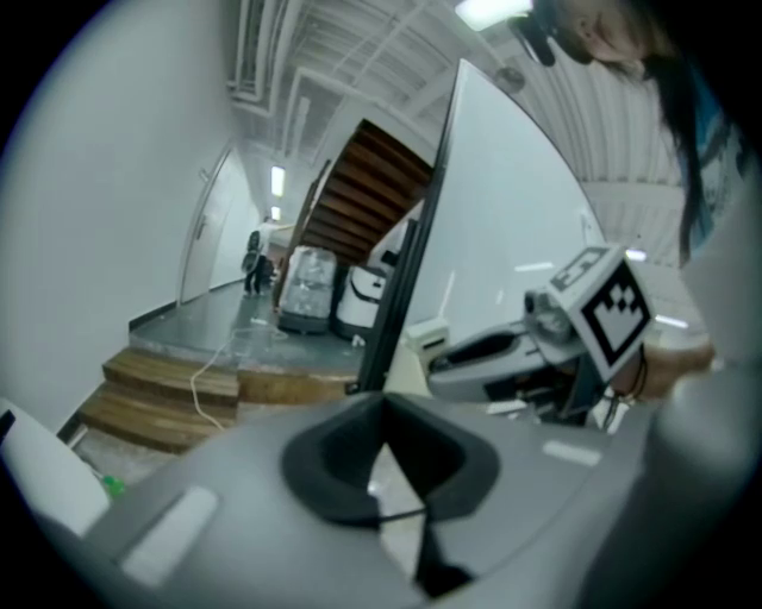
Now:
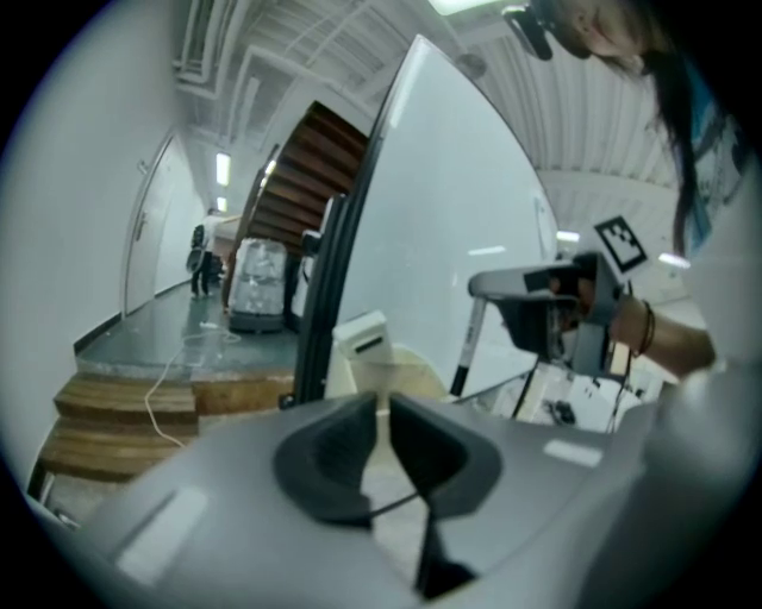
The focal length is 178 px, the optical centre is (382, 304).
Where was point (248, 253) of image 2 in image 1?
[301, 260]
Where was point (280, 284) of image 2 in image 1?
[328, 290]
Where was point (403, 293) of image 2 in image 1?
[459, 304]
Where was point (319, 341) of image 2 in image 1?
[389, 339]
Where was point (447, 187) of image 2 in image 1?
[499, 210]
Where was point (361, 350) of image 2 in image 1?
[427, 347]
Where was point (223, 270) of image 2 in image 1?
[274, 273]
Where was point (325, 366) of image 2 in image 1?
[389, 362]
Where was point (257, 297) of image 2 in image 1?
[306, 301]
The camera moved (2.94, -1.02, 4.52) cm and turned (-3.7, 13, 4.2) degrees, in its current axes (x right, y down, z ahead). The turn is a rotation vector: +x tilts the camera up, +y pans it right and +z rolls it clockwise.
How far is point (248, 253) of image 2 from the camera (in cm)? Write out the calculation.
In image 1: (301, 260)
Lens distortion: too large to triangulate
Depth ≈ 174.9 cm
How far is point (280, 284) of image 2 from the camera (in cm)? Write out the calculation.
In image 1: (328, 290)
Lens distortion: too large to triangulate
Depth ≈ 203.3 cm
